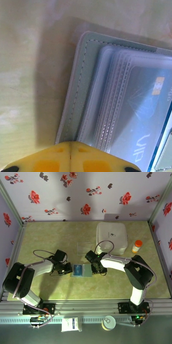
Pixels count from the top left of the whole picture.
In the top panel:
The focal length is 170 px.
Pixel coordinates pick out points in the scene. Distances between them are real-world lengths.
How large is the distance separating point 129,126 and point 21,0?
3.31 inches

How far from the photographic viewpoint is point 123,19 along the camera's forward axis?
0.091m

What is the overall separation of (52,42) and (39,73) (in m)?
0.015

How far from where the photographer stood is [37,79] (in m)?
0.073

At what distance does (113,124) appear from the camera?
0.092 meters

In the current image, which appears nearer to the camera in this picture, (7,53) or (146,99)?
(7,53)

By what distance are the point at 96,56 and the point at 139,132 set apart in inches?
2.20

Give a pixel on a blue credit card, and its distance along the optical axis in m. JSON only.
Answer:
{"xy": [153, 113], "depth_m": 0.107}

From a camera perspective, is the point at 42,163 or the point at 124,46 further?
the point at 124,46

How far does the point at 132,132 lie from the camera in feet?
0.335

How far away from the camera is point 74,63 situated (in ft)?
0.263

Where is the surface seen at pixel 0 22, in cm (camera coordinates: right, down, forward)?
(-3.2, -2.3, 5.8)

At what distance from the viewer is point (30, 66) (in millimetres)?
69

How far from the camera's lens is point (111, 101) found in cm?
8.8

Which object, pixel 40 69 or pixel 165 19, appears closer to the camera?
pixel 40 69

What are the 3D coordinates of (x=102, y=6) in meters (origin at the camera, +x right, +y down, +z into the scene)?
(0.008, -0.038, 0.081)

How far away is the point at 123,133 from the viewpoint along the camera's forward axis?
0.098 m

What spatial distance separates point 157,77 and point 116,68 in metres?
0.029
